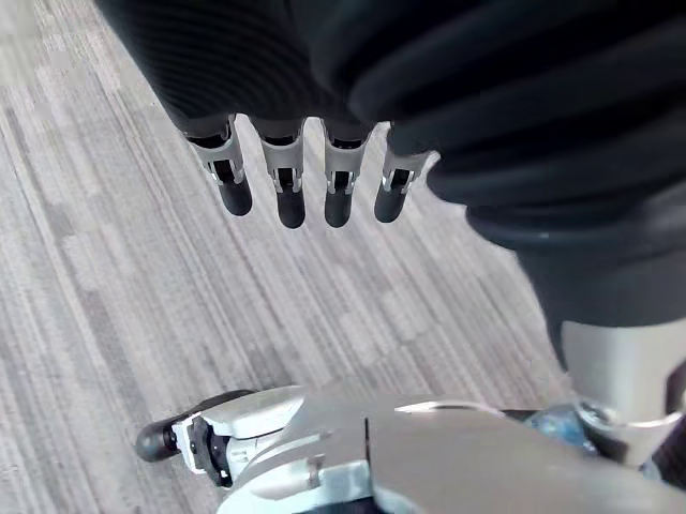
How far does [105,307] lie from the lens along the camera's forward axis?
0.530 meters

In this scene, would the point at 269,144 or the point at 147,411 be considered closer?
the point at 269,144

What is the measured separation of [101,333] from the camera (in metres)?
0.518

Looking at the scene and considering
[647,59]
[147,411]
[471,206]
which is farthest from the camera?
[147,411]

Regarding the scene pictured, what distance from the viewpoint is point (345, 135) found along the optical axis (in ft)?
0.348

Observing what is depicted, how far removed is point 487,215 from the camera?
0.061 metres

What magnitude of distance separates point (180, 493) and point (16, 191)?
56.7 cm

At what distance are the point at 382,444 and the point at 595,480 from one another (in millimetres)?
55

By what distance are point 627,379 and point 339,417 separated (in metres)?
0.104

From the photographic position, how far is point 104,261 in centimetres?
54.9

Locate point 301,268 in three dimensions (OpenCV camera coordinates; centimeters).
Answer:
(-9.9, 0.4, 63.6)

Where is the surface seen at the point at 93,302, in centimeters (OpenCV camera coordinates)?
(-42.0, 5.9, 52.7)

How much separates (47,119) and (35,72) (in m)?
0.113

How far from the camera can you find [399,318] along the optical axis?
0.662 m

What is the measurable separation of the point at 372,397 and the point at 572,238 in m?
0.609

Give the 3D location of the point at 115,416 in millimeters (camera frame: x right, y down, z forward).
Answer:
(-360, 228, 492)

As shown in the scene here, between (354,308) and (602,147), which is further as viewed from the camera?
(354,308)

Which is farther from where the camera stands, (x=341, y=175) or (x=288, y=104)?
(x=341, y=175)

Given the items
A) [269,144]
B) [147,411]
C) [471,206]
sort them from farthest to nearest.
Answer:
[147,411] > [269,144] > [471,206]

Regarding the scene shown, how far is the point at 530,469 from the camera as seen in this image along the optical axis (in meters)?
0.083

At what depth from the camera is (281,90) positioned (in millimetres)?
68

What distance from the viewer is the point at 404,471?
0.285ft
